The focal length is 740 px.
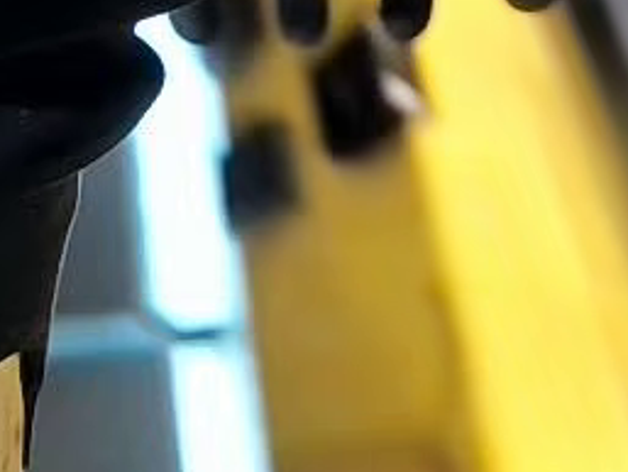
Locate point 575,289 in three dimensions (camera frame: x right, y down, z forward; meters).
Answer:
(0.183, 0.036, 0.529)

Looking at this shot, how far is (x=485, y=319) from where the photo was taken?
22.97 inches

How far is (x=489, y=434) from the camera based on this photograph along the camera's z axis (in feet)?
1.911

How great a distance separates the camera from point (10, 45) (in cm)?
5.4

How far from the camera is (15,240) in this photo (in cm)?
6.8

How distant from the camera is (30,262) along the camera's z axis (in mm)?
71

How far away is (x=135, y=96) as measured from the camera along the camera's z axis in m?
0.068

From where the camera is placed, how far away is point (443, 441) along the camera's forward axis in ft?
2.033

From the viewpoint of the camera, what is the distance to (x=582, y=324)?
52.5cm

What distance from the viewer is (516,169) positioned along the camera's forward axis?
21.89 inches

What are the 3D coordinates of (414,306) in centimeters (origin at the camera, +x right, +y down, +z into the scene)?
(8.6, 5.8, 64.1)
